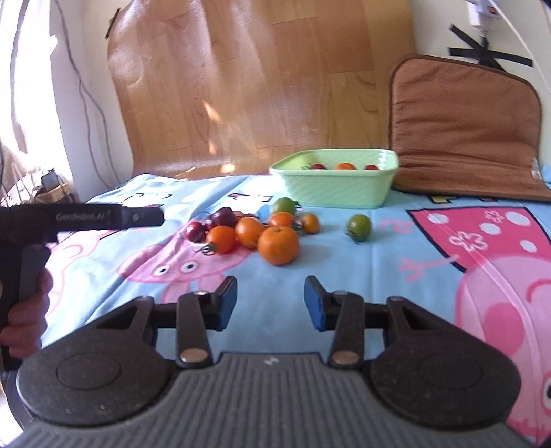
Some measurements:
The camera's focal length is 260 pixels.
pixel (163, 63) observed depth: 511 mm
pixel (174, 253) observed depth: 277 mm
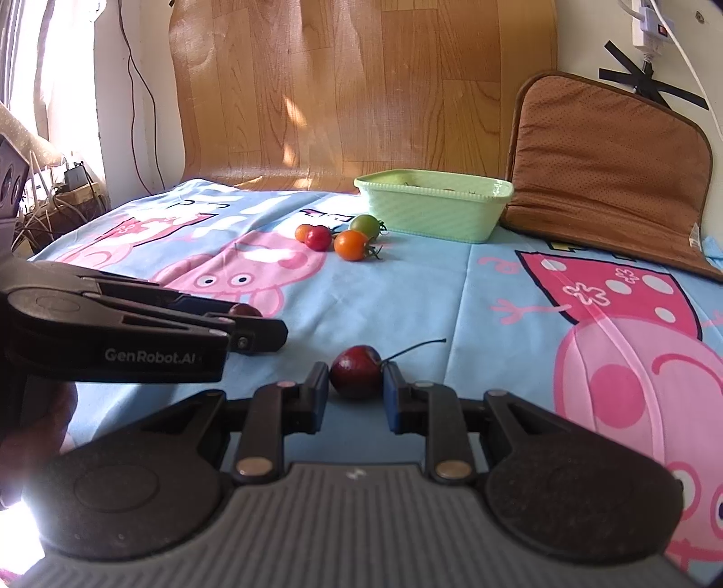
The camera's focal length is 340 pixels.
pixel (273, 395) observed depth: 87 mm
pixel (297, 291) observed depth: 250 mm
